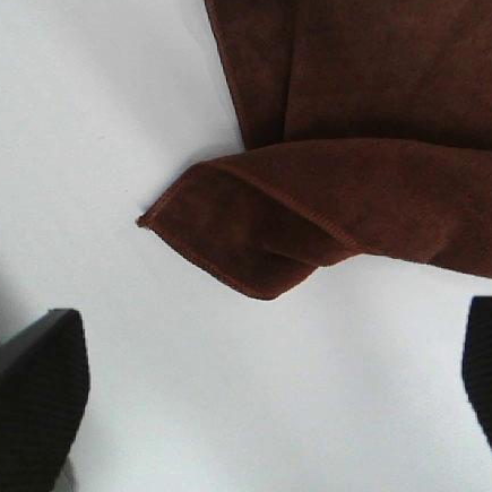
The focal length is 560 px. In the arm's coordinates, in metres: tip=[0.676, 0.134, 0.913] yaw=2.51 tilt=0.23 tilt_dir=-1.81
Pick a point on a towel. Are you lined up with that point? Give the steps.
Towel: at (283, 231)
Where the gripper would land: (292, 213)
Offset right in the image ≈ -0.005 m
Offset up in the image ≈ -0.012 m
Image right, in the arm's axes = (cos(yaw), sin(yaw)) = (cos(2.51), sin(2.51)) = (-0.807, 0.590)
Image up, in the arm's axes = (-sin(yaw), cos(yaw)) = (-0.590, -0.807)
Move = offset right × image right + offset up × image up = -0.005 × (-0.807, 0.590) + (-0.012) × (-0.590, -0.807) = (0.011, 0.007) m
Target = tip + move = (0.676, 0.134) + (0.011, 0.007) = (0.687, 0.141) m
Distance to move = √(0.011² + 0.007²) = 0.013 m
Lined up (within 0.02 m)? 0.013 < 0.02, so yes
